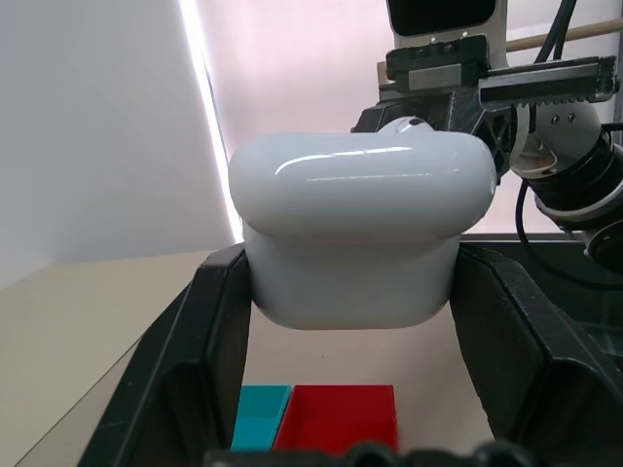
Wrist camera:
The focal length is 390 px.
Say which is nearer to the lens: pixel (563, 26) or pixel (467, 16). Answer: pixel (467, 16)
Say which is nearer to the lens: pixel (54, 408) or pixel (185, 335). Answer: pixel (185, 335)
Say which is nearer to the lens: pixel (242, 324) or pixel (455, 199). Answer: pixel (455, 199)
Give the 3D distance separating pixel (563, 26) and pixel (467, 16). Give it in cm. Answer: 9.7
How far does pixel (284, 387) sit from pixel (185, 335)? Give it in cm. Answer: 23.5
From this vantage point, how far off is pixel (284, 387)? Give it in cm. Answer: 27.9
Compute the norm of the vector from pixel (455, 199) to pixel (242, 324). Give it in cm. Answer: 5.4
